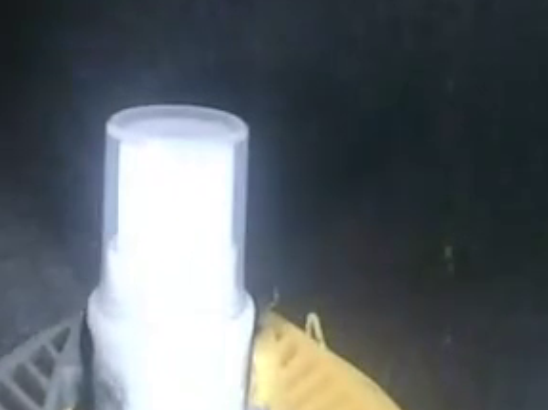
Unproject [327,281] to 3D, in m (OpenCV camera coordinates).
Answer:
(0.008, 0.012, 0.138)

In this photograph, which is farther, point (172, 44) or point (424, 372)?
point (424, 372)

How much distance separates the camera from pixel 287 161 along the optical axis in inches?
4.99

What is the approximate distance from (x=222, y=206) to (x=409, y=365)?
0.180 ft

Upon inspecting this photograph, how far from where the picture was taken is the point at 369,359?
14.7cm

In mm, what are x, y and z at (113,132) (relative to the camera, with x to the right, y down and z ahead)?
(-20, -9, 109)

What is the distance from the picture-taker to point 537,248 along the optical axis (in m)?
0.139

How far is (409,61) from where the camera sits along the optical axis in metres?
0.121

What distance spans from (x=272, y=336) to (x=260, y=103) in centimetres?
3.4

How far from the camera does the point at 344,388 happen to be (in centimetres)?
11.4

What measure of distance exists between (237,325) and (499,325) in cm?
5.0

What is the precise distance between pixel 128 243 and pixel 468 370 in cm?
6.9

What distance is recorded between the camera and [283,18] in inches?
4.57

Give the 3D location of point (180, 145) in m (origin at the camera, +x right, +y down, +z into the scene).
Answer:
(-0.011, -0.007, 0.105)

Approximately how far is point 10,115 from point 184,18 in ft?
0.092

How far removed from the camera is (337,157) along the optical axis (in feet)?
0.417

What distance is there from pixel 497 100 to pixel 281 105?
30 mm

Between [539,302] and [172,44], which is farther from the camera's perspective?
[539,302]

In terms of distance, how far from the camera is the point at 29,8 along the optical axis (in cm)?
11.2

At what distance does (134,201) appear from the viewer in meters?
0.109
